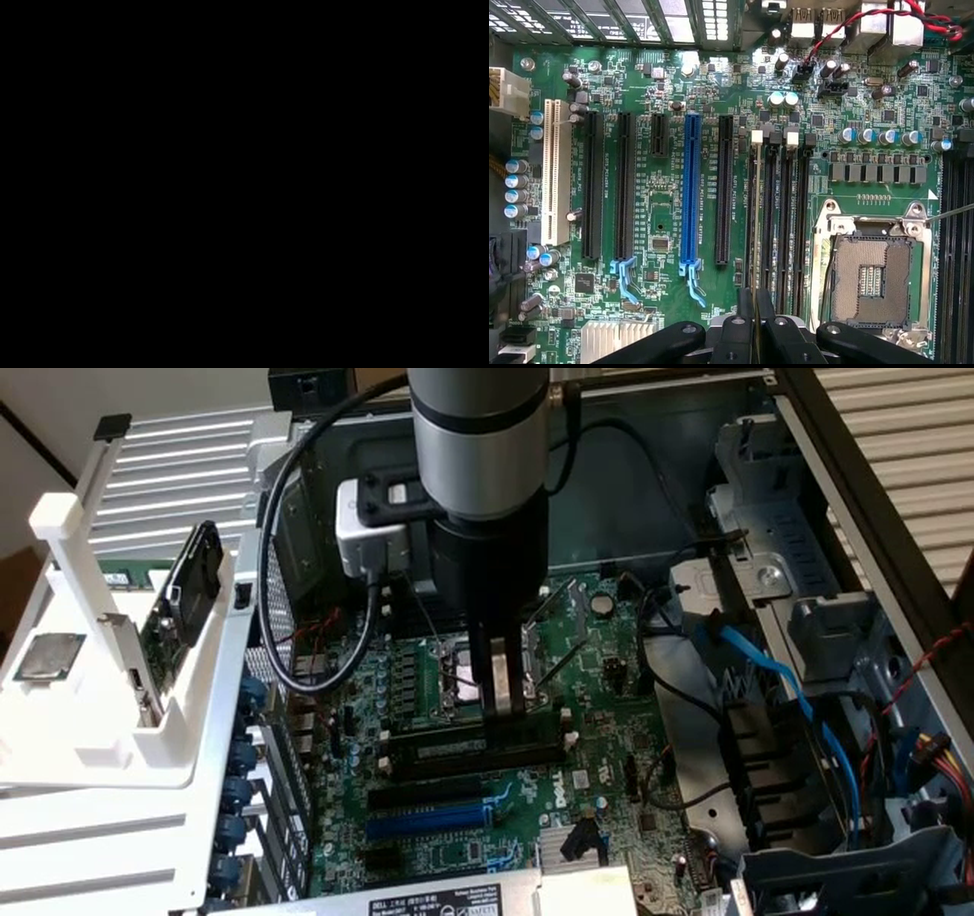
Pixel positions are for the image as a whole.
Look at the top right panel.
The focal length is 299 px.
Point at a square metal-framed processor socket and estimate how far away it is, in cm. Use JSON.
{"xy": [871, 280], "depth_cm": 19.1}
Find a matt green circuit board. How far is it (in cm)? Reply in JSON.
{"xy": [662, 205], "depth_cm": 19.0}
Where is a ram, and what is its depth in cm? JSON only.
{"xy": [755, 227], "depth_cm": 18.7}
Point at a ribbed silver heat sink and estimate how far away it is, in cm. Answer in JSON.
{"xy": [619, 335], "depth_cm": 18.5}
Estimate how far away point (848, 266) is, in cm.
19.0
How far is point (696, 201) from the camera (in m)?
0.19
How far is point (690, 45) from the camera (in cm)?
18.6
